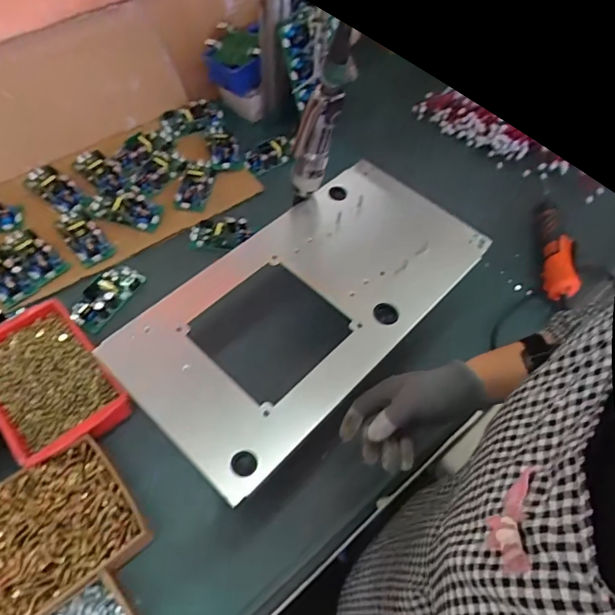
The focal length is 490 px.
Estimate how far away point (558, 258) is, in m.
0.787
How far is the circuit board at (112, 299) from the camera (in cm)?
73.8
